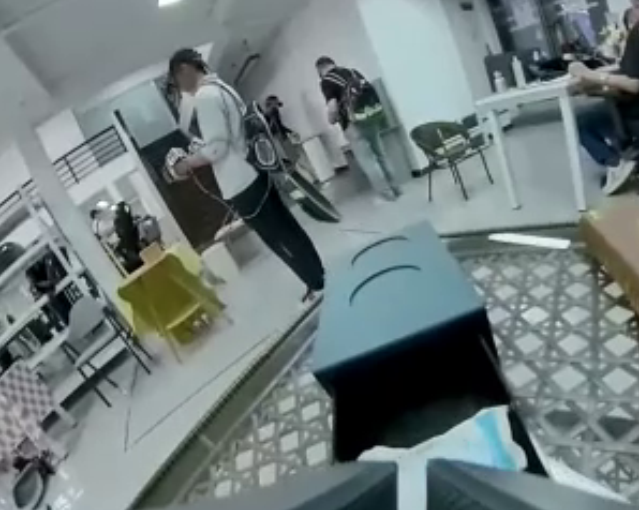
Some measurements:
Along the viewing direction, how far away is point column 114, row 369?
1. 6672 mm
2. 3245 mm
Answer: 2
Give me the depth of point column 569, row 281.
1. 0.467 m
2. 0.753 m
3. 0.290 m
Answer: 3
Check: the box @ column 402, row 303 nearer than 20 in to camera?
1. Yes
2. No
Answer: 1
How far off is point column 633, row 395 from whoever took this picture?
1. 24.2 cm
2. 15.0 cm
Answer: 2
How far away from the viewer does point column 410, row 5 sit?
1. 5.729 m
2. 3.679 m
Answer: 2
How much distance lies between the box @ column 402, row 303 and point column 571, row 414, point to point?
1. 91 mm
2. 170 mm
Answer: 2
